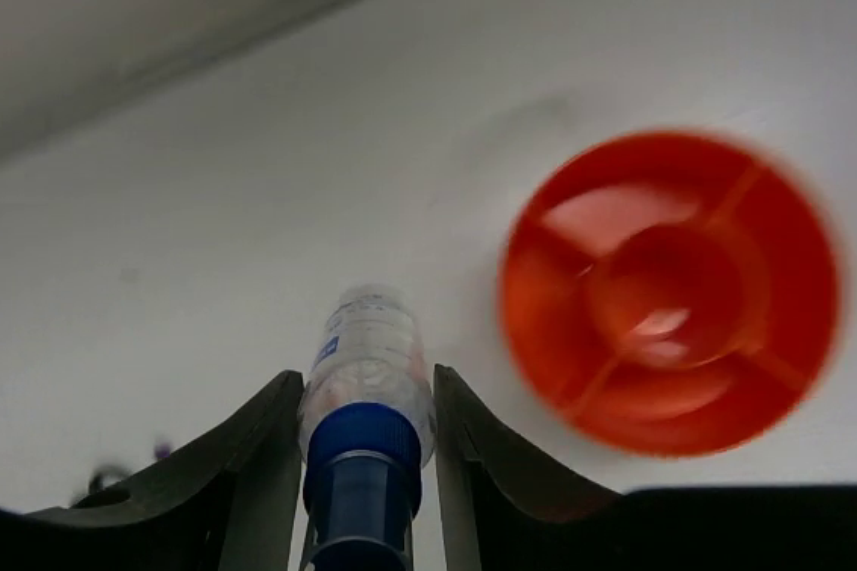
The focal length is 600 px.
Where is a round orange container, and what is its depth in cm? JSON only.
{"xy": [668, 280], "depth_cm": 26.2}
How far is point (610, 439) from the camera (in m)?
0.281
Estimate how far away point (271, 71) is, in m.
0.415
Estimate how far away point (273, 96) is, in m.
0.414
